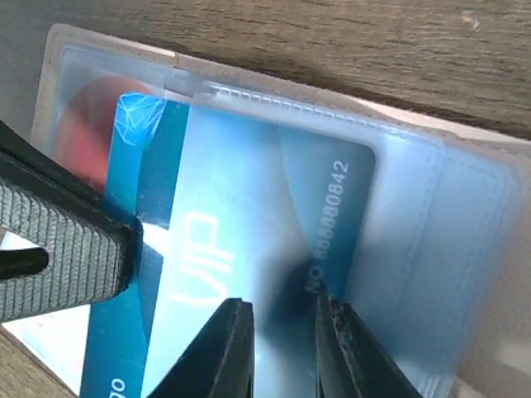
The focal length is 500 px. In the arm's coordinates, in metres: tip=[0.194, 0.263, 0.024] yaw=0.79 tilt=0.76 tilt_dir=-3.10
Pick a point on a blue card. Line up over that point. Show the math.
Blue card: pixel (191, 265)
Where the gripper would land: (300, 322)
Error right in the picture ≈ -0.023 m
Error up in the picture ≈ 0.010 m
Picture right, in the arm's axes = (cos(yaw), sin(yaw)) = (cos(0.79), sin(0.79)) = (0.704, 0.710)
Picture up, in the arm's axes = (-sin(yaw), cos(yaw)) = (-0.710, 0.704)
Move = error right · picture right + error up · picture up = -0.023 · (0.704, 0.710) + 0.010 · (-0.710, 0.704) = (-0.023, -0.009) m
Target = tip + move = (0.194, 0.263) + (-0.023, -0.009) = (0.171, 0.254) m
Length of the move = √((-0.023)² + (-0.009)²) = 0.025 m
Lined up before moving (within 0.02 m)? 0.025 ≥ 0.02, so no
